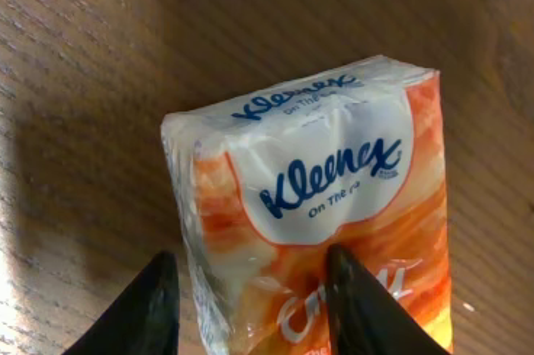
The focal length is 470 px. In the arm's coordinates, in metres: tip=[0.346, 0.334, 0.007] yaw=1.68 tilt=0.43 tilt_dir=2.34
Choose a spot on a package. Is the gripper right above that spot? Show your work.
Package: at (308, 161)
Spot straight below the gripper: (243, 290)
Gap right in the image ≈ 0.008 m
Gap up in the image ≈ 0.029 m
Image right, in the arm's axes = (cos(yaw), sin(yaw)) = (cos(1.68), sin(1.68)) = (-0.109, 0.994)
Image up, in the arm's axes = (-sin(yaw), cos(yaw)) = (-0.994, -0.109)
Move = gap right · image right + gap up · image up = 0.008 · (-0.109, 0.994) + 0.029 · (-0.994, -0.109) = (-0.030, 0.005) m
Goal = tip + move = (0.346, 0.334) + (-0.030, 0.005) = (0.316, 0.339) m
Length of the move = √((-0.030)² + 0.005²) = 0.030 m
Lined up (within 0.02 m)? 0.030 ≥ 0.02, so no
